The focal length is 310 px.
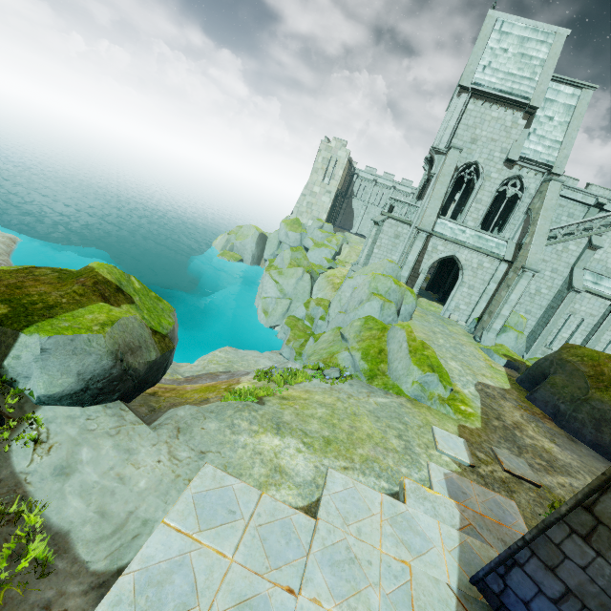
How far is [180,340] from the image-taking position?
25641mm

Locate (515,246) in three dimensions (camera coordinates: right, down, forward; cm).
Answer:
(1573, -441, 2294)

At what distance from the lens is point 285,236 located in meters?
47.8

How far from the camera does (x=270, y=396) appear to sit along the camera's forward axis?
8.82 metres

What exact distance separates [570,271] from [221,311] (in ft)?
102

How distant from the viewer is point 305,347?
20.9 metres

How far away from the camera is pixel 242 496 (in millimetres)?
5176

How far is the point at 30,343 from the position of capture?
4.61 metres

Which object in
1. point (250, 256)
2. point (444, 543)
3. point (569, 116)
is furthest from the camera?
point (250, 256)

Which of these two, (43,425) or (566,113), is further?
(566,113)

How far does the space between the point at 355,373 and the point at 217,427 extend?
7323mm

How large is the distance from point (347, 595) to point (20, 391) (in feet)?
18.6

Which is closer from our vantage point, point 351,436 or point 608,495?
point 608,495

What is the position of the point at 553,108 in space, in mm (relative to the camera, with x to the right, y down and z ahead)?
(17815, -14177, 21969)

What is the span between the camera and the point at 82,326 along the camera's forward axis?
5.07 meters

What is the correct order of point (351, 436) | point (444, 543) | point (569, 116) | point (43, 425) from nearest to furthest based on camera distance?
1. point (43, 425)
2. point (444, 543)
3. point (351, 436)
4. point (569, 116)

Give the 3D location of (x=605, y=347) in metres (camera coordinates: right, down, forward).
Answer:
(23.13, 3.20, 23.53)

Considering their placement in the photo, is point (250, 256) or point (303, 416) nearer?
point (303, 416)

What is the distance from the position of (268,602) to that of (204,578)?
90 centimetres

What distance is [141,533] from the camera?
4.37 m

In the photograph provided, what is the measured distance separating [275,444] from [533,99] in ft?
88.5

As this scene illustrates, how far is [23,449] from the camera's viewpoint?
438 centimetres

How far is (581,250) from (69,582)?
31.4m
